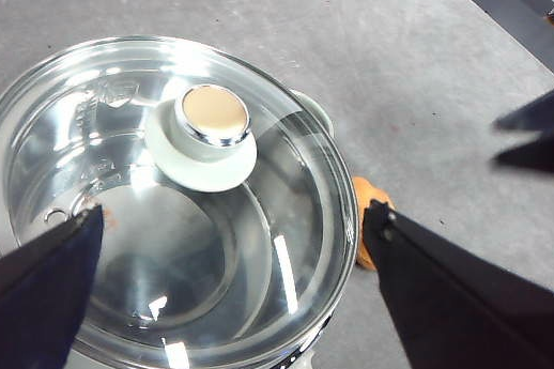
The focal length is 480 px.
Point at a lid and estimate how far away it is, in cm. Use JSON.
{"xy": [216, 282], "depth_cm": 38.0}
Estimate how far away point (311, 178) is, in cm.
36.3
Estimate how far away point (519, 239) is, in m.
0.58
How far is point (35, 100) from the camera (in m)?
0.31
